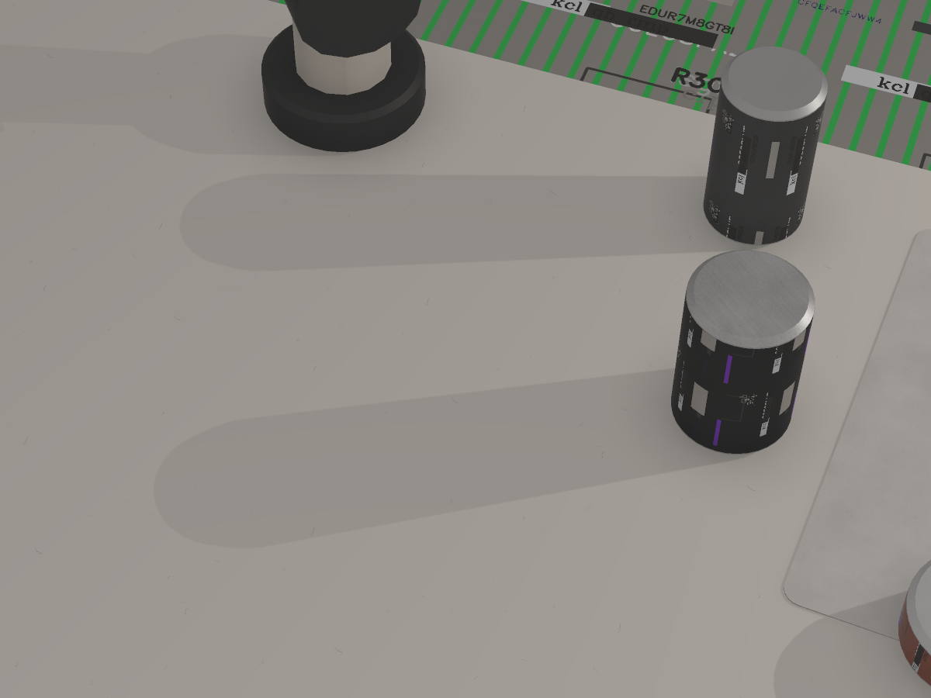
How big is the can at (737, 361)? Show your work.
Actual size: about 12.6 cm
Edges: (719, 452), (760, 251)
Apparent size = sqrt((760 - 719)^2 + (452 - 251)^2) = 205 px
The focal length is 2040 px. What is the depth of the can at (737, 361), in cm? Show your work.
Depth = focal length * actual size / apparent size = 2040 * 12.6 / 205 = 125.4 cm
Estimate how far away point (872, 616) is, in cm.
116.2
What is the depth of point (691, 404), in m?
1.21
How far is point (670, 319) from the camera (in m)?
1.30
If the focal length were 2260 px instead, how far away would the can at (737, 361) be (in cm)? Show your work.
Depth = focal length * actual size / apparent size = 2260 * 12.6 / 205 = 138.9 cm
